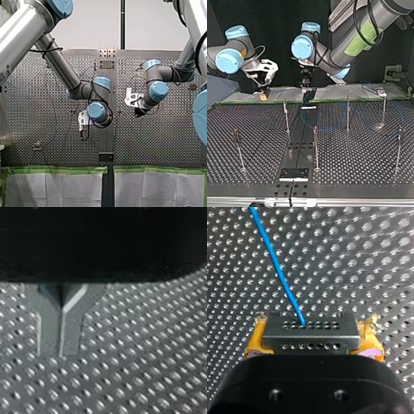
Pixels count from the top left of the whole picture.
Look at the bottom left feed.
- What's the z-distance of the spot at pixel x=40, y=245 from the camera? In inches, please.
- Depth: 3.4 in.
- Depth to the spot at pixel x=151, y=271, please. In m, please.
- It's roughly 0.096 m from the lens.
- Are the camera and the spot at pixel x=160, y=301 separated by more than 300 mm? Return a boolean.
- True
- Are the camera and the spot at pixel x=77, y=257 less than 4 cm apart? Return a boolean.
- False
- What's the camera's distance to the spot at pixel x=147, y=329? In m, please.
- It's about 0.528 m away.
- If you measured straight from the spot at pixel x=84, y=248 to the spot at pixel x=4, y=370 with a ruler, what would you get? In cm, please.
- Straight line: 33.3 cm.
